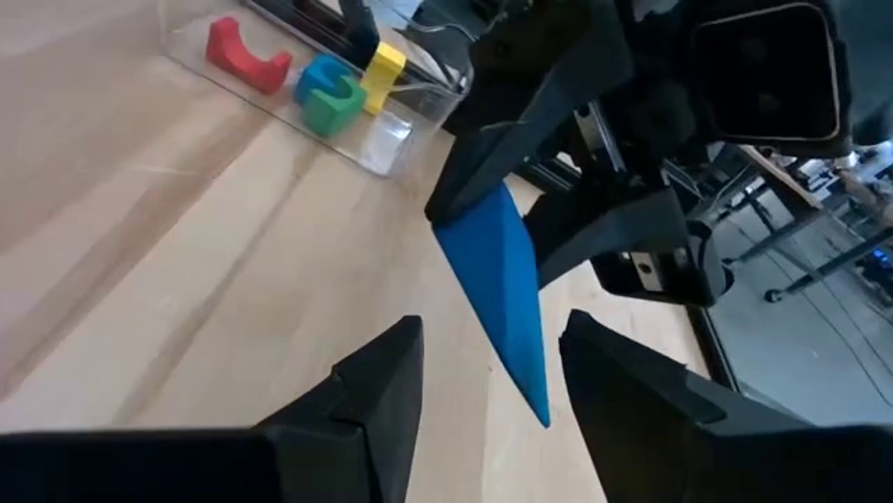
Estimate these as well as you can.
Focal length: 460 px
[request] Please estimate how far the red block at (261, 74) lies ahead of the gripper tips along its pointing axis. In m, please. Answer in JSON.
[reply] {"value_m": 0.329}
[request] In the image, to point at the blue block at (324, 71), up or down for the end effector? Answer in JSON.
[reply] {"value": "up"}
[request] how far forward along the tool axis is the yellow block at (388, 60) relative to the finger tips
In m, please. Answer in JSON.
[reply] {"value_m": 0.372}
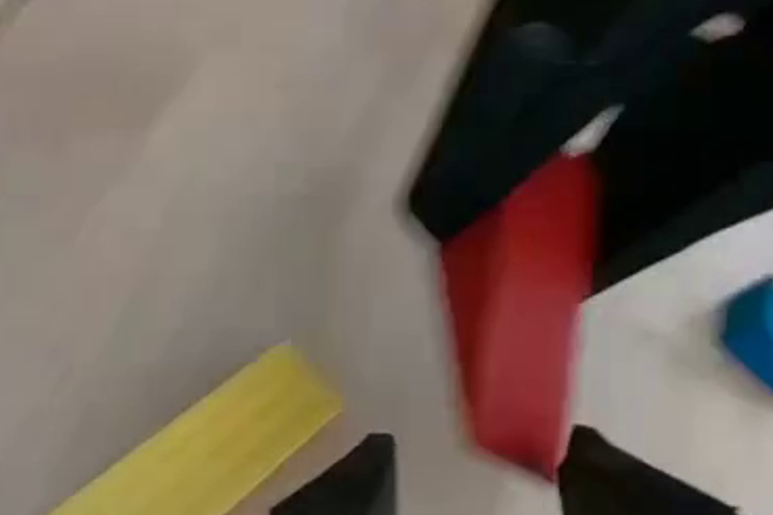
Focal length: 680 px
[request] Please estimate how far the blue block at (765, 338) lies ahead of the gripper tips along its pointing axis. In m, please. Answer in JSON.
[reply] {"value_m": 0.168}
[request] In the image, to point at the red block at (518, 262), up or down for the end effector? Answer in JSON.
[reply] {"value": "up"}
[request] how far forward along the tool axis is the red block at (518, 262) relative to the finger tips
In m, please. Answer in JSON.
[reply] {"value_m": 0.015}
